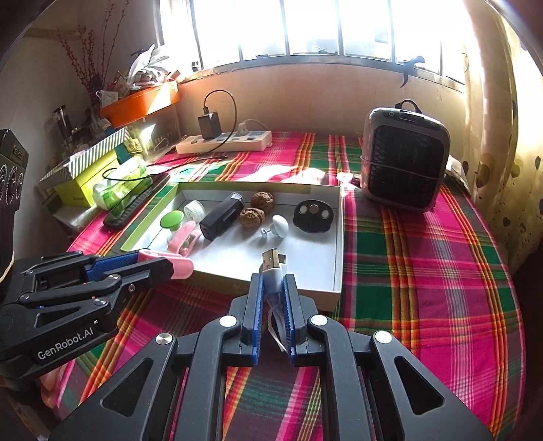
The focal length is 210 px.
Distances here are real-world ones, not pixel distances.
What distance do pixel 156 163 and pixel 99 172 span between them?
0.544 ft

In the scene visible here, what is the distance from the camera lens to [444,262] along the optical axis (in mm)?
181

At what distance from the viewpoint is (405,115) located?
0.18 meters

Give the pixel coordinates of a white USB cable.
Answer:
[272, 268]

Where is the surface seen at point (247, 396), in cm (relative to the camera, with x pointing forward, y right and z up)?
(12.1, -1.8, -13.0)

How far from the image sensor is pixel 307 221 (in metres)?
0.23

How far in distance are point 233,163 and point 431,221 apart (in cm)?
36.5

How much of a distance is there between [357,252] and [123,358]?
274 mm

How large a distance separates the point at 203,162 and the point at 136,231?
0.26 meters

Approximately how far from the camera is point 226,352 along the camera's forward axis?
65mm

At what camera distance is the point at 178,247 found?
0.707 feet

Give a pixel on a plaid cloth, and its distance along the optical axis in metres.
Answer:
[424,258], 0.192 metres

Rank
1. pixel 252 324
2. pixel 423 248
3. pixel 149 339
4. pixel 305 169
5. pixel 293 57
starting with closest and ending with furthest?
pixel 252 324 → pixel 149 339 → pixel 423 248 → pixel 305 169 → pixel 293 57

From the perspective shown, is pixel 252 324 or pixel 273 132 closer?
pixel 252 324

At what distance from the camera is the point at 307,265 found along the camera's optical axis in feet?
0.68

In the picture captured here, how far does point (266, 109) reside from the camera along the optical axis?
1.730 feet

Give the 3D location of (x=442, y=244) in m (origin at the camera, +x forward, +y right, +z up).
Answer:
(0.200, 0.221, -0.021)

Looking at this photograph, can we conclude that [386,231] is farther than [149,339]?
Yes

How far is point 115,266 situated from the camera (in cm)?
11.9
